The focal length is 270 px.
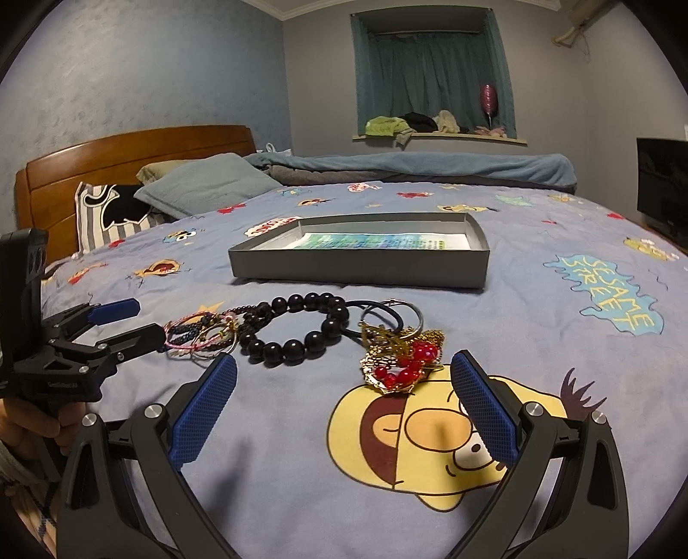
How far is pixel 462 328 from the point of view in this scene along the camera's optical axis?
172 millimetres

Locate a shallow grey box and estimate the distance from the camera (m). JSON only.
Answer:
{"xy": [361, 269], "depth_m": 0.249}

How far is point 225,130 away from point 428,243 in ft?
5.99

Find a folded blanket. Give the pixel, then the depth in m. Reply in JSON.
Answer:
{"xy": [430, 168], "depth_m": 1.118}

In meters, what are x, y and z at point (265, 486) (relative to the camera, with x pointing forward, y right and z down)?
(0.097, -0.037, 0.100)

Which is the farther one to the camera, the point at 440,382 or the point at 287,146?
the point at 287,146

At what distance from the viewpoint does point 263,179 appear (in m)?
1.30

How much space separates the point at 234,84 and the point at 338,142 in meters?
1.15

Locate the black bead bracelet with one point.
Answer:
(297, 331)

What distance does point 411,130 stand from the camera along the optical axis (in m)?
2.00

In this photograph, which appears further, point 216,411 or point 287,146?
point 287,146

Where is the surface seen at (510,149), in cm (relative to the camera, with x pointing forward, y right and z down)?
(174.2, 147.7, -116.0)

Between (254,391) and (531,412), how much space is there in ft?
0.49

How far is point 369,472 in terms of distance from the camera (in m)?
0.10

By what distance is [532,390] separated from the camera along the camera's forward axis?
11.1cm

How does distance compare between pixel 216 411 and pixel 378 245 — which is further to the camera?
pixel 378 245

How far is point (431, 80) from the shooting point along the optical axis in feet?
6.98

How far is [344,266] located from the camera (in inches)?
9.97

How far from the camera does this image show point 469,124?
2.23 m

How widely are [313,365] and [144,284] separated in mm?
331

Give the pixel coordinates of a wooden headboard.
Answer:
[129,151]
